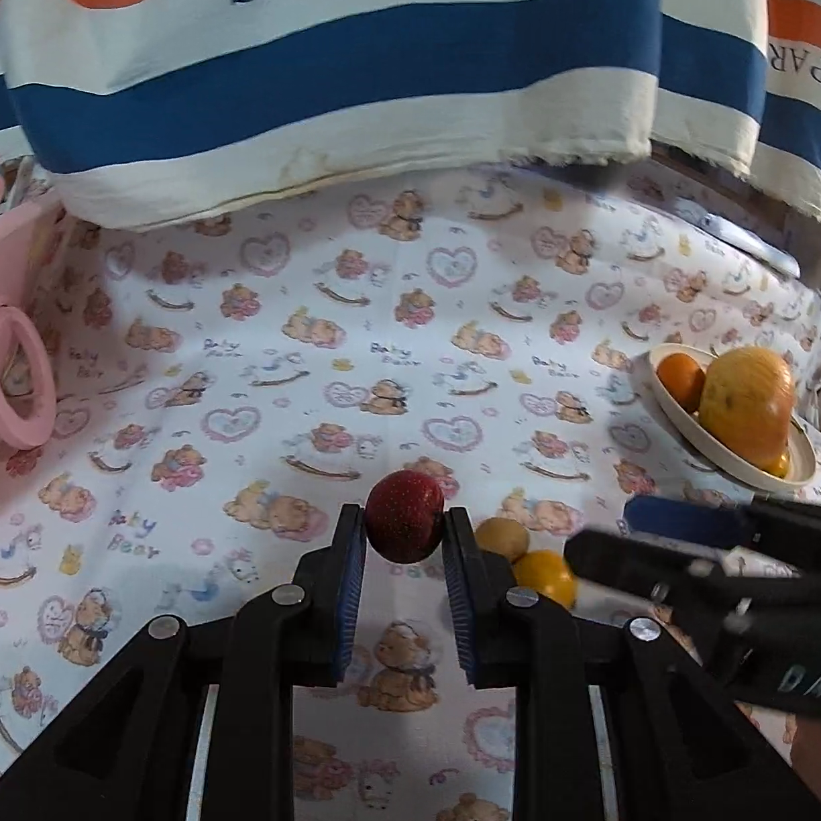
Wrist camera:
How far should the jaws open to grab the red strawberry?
2.2 centimeters
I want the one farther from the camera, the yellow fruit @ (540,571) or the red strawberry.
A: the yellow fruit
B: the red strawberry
A
